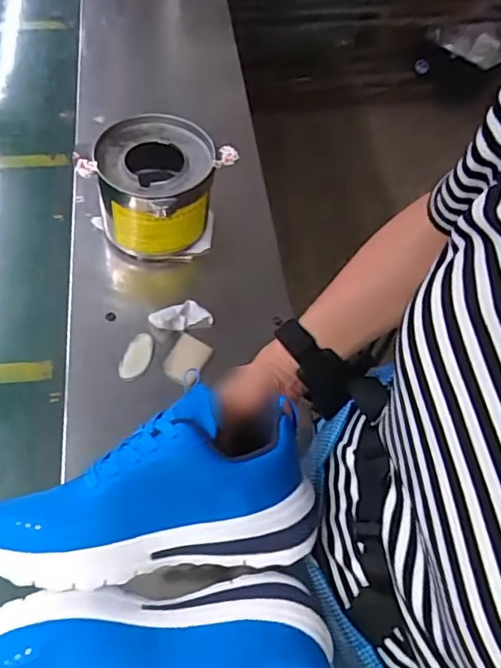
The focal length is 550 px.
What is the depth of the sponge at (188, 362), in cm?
63.4
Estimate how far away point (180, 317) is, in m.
0.651
